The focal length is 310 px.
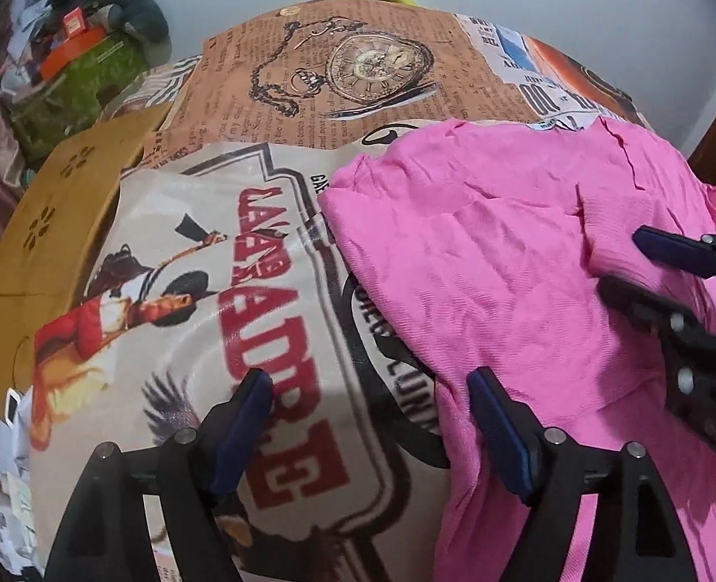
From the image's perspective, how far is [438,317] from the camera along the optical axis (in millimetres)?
114

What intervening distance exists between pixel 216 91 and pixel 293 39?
0.131 m

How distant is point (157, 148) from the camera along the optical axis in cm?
23.9

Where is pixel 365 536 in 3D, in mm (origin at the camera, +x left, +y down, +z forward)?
(-2, 81, 80)

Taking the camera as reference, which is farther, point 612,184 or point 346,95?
point 346,95

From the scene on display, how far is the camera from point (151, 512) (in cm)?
8.3

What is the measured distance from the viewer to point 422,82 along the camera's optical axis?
0.277m

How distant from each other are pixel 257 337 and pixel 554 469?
4.60 inches

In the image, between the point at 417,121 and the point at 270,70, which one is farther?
the point at 270,70

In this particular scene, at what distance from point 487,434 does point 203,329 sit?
12.0 centimetres

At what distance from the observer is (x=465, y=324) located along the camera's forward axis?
4.38 inches

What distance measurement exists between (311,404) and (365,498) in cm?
3.9

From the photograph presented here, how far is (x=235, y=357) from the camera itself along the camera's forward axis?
4.75 inches

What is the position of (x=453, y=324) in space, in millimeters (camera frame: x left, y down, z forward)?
(-35, 12, 111)

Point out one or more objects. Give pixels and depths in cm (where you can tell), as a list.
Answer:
- printed sheet (267, 281): 14.4 cm
- yellow-brown cardboard sheet (49, 249)

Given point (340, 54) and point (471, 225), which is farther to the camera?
point (340, 54)

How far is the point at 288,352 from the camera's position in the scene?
122 millimetres

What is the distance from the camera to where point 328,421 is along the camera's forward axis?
0.103 metres
